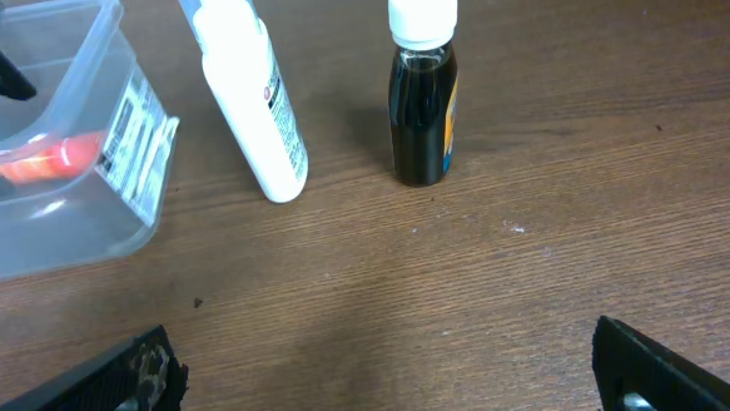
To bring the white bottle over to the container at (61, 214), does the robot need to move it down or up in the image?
Down.
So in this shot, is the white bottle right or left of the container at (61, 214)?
Right.
